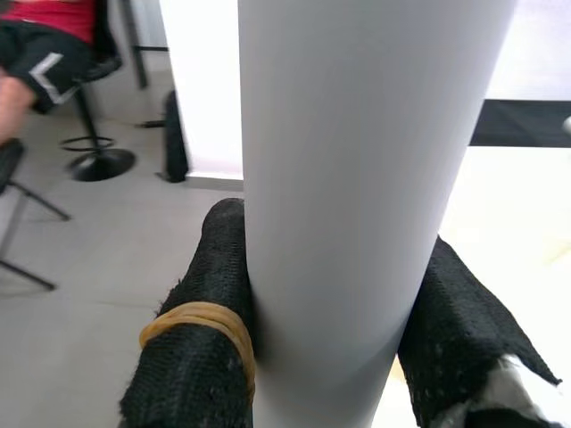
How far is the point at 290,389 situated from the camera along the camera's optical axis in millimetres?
71

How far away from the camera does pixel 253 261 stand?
0.06m

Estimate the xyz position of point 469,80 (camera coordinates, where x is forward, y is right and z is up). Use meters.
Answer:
(0.054, 0.027, 0.018)

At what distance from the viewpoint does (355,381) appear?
0.07 m

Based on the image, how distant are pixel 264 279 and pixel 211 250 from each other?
1.3 centimetres

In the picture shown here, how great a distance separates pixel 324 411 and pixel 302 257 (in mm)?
40

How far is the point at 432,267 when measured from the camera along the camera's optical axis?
0.221ft

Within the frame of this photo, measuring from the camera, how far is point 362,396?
0.07m

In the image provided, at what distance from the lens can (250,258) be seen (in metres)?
0.06

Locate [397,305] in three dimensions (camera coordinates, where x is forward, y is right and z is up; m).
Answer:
(0.061, 0.019, -0.017)

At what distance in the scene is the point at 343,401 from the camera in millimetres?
73

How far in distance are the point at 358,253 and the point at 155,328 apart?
0.03 meters

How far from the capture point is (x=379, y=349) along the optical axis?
6.5cm

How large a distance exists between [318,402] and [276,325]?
22mm
